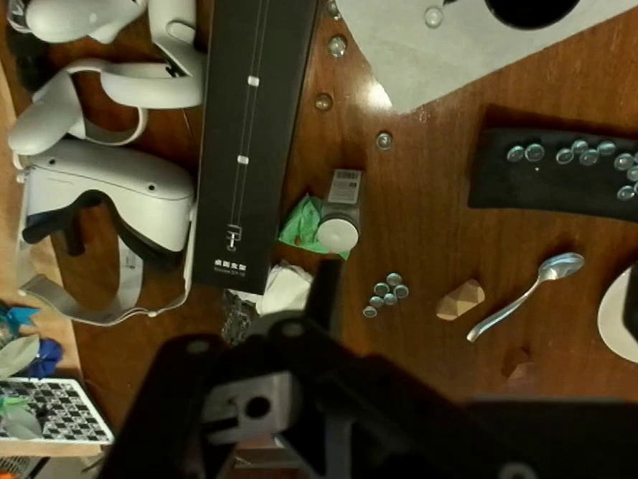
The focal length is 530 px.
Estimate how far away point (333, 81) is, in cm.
54.8
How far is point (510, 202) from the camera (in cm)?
60.4
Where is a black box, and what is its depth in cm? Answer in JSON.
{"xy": [256, 120], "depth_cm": 50.5}
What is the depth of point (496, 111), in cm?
56.0
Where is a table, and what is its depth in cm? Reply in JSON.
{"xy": [422, 235], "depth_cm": 65.8}
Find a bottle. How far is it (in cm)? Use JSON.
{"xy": [343, 208], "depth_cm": 53.7}
